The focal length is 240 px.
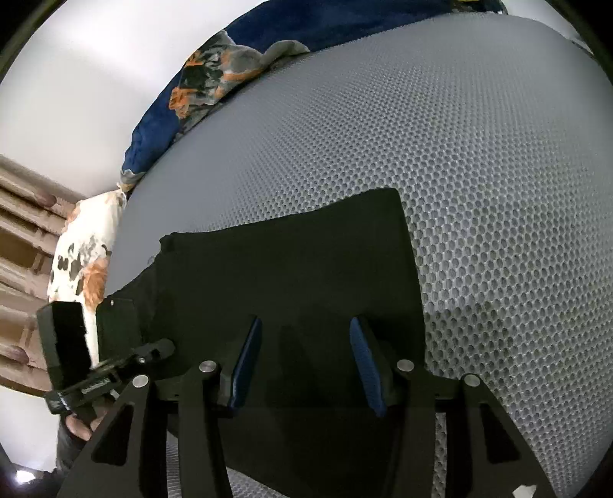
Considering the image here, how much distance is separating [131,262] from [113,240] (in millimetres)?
314

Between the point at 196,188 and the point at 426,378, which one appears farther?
the point at 196,188

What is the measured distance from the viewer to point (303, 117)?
0.656 feet

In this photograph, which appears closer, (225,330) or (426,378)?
(426,378)

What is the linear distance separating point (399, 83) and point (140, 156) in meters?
0.579

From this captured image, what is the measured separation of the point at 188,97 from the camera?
0.322 m

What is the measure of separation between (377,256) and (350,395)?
2.85 inches

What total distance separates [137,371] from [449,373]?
247mm

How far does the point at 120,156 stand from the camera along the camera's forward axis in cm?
53.9

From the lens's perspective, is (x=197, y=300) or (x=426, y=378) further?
(x=197, y=300)

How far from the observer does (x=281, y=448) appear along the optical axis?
0.104 meters

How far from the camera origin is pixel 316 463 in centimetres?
9.1

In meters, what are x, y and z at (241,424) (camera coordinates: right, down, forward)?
(-0.043, 0.109, 0.125)

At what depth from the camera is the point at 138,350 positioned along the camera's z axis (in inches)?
6.78

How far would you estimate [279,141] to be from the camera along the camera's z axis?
20.6 cm

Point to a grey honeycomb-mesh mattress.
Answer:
(478, 161)

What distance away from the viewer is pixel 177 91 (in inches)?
12.22

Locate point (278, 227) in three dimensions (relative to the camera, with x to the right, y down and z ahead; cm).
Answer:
(-1.9, -2.2, 15.9)
